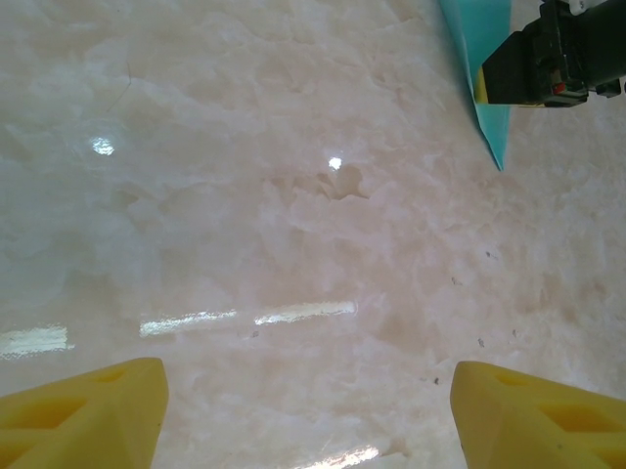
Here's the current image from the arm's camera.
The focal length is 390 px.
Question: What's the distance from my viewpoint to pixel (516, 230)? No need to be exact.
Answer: The estimated depth of pixel (516, 230) from the camera is 370 mm.

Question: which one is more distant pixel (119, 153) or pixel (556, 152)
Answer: Of pixel (119, 153) and pixel (556, 152), the one sitting further away is pixel (556, 152).

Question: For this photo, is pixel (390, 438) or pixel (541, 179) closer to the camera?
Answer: In the depth comparison of pixel (390, 438) and pixel (541, 179), the closer one is pixel (390, 438).

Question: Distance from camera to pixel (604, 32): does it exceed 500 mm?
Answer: nope

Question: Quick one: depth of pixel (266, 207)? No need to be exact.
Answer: The camera is separated from pixel (266, 207) by 257 mm.

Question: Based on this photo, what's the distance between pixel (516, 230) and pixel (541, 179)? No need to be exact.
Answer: From pixel (516, 230) to pixel (541, 179) it is 81 mm.

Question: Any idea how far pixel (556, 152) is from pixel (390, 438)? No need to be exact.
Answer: The straight-line distance between pixel (556, 152) and pixel (390, 438) is 364 mm.

